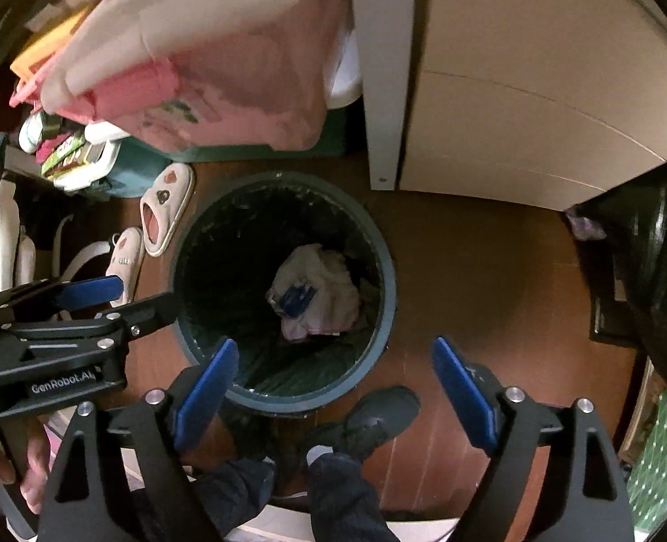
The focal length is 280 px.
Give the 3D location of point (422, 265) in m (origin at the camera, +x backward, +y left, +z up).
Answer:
(-0.562, -0.185, 0.012)

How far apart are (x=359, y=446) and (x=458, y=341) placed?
298mm

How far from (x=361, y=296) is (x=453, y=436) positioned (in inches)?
15.98

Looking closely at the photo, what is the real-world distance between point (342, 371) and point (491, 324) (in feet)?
1.334

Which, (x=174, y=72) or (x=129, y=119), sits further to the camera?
(x=129, y=119)

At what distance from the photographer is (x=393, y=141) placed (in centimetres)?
36.7

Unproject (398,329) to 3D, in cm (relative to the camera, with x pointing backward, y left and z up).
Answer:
(-56.0, -13.5, -12.3)

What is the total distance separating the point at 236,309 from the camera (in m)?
0.434

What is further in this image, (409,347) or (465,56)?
(409,347)

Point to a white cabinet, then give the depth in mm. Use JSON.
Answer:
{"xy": [514, 113], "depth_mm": 218}

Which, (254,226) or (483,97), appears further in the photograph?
(254,226)

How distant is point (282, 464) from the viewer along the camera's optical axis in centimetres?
55.6

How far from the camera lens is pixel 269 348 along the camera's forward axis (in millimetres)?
433

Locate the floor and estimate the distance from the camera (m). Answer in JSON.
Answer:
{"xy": [492, 271], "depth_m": 0.537}

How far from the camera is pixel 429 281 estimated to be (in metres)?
0.558

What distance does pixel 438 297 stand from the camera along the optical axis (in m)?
0.553

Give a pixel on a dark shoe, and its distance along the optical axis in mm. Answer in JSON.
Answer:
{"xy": [379, 419], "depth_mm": 486}

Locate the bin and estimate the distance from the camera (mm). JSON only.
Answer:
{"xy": [391, 293], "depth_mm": 270}

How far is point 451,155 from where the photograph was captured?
0.355 meters

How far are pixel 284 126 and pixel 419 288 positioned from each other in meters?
0.436

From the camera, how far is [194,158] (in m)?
0.621
